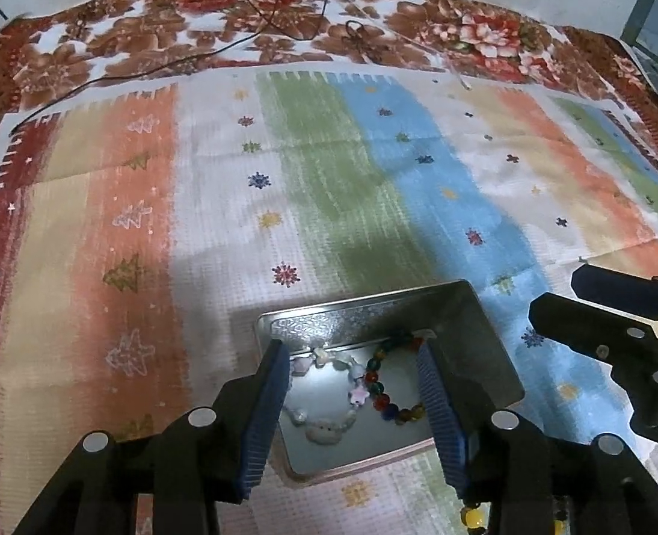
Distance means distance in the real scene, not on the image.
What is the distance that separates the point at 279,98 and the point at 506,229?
1.073 feet

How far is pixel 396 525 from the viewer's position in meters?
0.19

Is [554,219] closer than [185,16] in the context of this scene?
Yes

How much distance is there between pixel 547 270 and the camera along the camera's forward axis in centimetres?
33.2

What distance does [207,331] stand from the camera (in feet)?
0.84

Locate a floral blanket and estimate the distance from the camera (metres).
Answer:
(227, 12), 0.598 metres

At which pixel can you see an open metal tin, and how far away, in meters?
(365, 305), 0.224 meters

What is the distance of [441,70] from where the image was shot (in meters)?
0.60

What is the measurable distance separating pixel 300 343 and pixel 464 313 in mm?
112

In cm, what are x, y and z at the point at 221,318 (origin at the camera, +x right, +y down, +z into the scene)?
(-8.0, 3.7, 26.5)

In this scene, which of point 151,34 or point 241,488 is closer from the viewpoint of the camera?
point 241,488

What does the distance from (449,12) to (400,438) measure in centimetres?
88.8

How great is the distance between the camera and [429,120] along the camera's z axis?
1.548 ft

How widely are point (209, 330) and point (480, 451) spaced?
8.90 inches

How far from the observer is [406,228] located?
0.34 m

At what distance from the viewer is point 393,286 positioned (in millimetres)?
307

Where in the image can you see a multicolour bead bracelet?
(394, 380)

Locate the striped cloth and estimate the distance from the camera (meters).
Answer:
(407,176), 0.388 meters

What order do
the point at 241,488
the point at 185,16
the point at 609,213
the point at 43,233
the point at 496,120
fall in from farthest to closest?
the point at 185,16
the point at 496,120
the point at 609,213
the point at 43,233
the point at 241,488

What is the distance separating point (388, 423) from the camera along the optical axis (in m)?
0.24

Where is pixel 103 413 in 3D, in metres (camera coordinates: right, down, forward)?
(-0.158, 0.101, 0.207)
